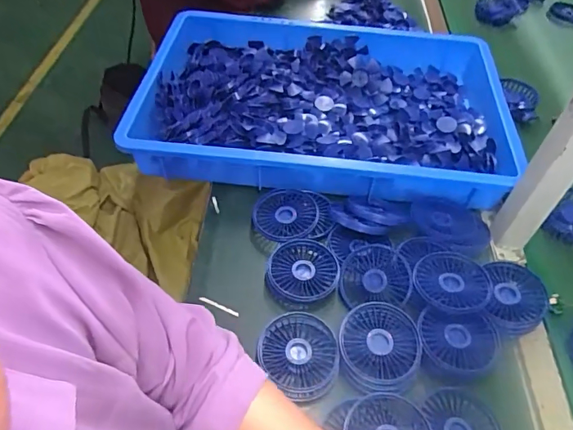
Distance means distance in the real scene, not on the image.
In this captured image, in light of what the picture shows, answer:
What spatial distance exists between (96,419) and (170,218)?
981 millimetres

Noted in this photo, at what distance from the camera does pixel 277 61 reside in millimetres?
781

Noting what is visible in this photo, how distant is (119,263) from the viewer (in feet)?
0.968

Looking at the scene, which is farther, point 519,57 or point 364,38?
point 519,57

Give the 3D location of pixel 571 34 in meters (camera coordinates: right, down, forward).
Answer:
(0.622, -0.393, 0.990)

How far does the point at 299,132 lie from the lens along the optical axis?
672 mm

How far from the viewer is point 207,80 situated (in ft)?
2.421

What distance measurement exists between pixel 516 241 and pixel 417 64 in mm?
374

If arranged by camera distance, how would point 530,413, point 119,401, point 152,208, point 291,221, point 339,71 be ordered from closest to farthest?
point 119,401 < point 530,413 < point 291,221 < point 339,71 < point 152,208

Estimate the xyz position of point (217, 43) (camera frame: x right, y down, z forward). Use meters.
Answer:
(-0.121, -0.302, 0.800)

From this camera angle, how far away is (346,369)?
1.616ft

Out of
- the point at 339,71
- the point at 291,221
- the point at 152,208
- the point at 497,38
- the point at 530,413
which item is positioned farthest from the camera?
the point at 152,208

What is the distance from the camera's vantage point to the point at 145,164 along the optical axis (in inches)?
25.36

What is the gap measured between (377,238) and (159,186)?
30.39 inches

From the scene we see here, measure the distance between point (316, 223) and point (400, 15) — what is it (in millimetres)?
566

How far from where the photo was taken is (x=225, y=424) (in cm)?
40.5

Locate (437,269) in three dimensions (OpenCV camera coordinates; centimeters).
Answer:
(18.2, 6.5, 54.7)

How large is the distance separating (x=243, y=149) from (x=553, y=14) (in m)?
0.828

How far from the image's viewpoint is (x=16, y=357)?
0.232 m

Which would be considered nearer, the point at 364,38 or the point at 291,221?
the point at 291,221

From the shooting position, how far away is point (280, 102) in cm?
72.9

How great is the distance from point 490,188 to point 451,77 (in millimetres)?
294
